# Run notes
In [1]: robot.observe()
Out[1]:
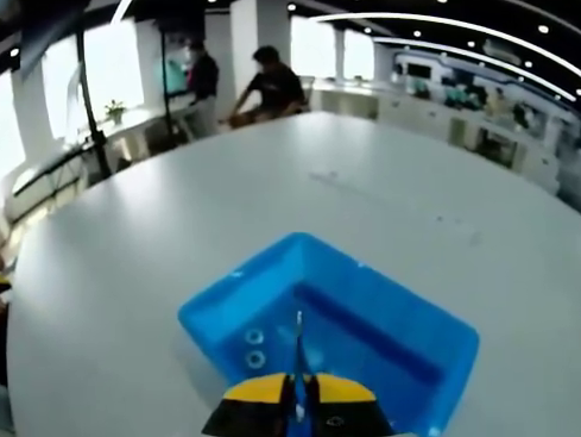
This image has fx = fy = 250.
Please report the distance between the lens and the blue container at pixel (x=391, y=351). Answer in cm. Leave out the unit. 16.4
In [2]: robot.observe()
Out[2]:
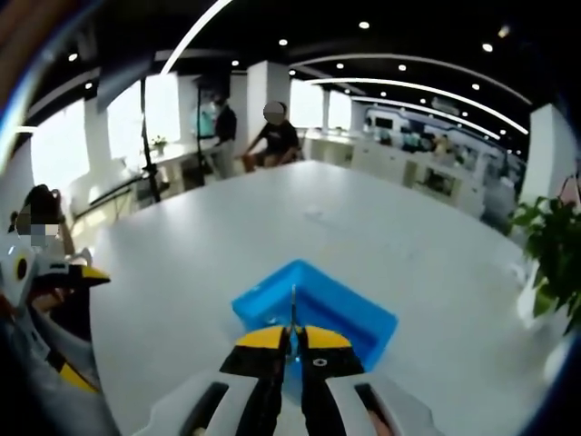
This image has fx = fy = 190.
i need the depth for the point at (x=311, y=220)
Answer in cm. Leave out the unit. 49.8
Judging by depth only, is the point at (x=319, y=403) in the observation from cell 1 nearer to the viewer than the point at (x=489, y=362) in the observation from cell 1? yes
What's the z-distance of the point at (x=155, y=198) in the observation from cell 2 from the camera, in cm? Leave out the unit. 74.6
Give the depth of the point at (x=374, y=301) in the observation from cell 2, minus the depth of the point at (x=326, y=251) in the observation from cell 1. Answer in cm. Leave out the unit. 8.4
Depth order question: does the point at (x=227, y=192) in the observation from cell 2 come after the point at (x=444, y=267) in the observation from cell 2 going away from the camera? yes
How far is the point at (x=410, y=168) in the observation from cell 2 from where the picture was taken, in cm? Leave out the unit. 223.0
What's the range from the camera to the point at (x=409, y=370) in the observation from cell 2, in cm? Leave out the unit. 17.0
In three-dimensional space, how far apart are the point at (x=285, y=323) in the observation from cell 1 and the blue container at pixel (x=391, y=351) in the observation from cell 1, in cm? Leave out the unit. 9.0
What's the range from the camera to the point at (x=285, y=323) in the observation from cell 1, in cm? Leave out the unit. 19.5
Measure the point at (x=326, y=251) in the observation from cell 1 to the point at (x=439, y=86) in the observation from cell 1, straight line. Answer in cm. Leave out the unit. 525.1
